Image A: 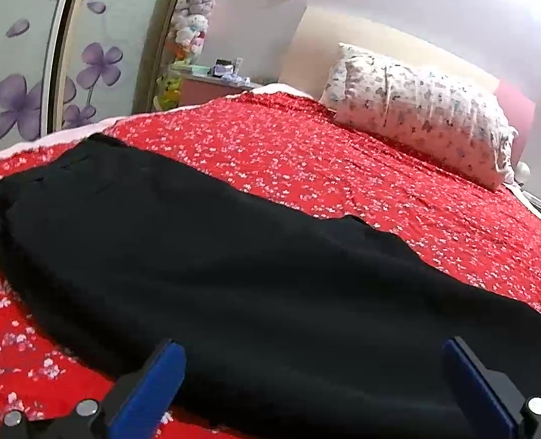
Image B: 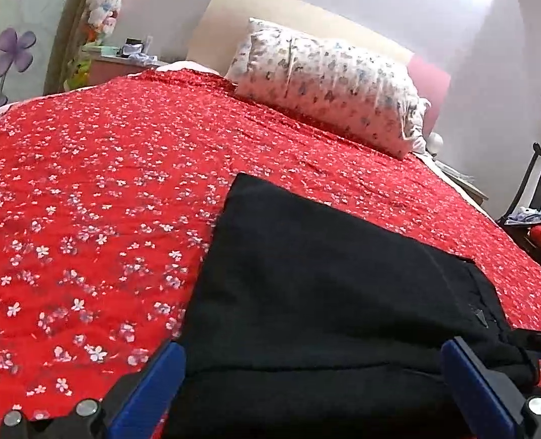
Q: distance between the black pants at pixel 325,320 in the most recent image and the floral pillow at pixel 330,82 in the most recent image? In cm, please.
101.8 centimeters

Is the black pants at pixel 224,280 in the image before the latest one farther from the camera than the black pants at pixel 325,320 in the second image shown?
Yes

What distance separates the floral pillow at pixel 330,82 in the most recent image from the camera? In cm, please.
100.7 centimeters

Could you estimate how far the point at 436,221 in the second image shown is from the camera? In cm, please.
60.3 centimeters

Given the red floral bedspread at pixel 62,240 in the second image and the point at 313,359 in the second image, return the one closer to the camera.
The point at 313,359 in the second image

